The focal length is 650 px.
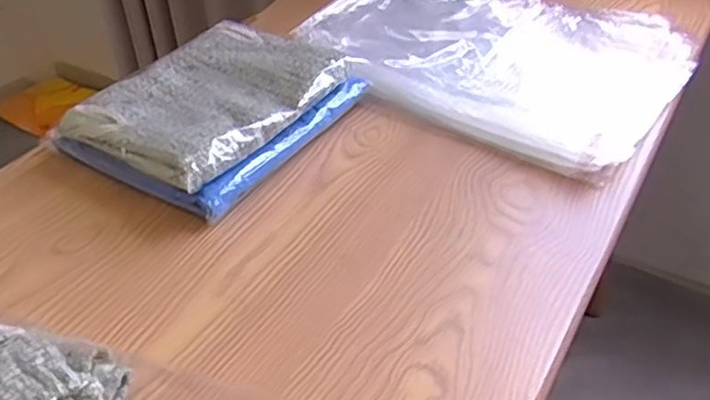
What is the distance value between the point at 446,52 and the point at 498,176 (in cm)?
21.0

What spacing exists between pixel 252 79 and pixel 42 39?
5.687 ft

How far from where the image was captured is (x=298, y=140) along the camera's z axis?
699mm

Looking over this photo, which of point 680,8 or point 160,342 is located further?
point 680,8

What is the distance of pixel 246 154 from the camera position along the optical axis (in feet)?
2.098

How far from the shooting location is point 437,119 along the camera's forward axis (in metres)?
0.749

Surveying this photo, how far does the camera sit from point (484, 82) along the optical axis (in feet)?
2.634

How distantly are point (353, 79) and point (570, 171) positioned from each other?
265mm

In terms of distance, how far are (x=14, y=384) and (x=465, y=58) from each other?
2.026 ft

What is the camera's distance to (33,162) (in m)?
0.695

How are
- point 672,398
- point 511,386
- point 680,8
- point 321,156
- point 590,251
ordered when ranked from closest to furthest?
point 511,386 < point 590,251 < point 321,156 < point 680,8 < point 672,398

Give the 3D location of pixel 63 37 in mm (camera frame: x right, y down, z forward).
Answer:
(-968, -539, 2151)

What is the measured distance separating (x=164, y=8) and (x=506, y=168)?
3.942 feet

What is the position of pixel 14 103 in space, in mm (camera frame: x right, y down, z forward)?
(-1149, -324, 2177)

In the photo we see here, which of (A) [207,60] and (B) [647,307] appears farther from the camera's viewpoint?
(B) [647,307]

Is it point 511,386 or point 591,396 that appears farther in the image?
point 591,396

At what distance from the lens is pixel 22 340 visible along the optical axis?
44.1 cm

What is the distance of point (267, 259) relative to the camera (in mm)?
586

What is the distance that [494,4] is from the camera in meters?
0.925

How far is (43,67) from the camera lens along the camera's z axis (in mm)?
2218

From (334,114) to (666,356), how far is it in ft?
3.417

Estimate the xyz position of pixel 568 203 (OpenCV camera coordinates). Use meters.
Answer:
(0.211, 0.004, 0.650)

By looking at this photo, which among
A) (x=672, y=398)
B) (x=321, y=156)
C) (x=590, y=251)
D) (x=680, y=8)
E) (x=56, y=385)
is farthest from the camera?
(x=672, y=398)
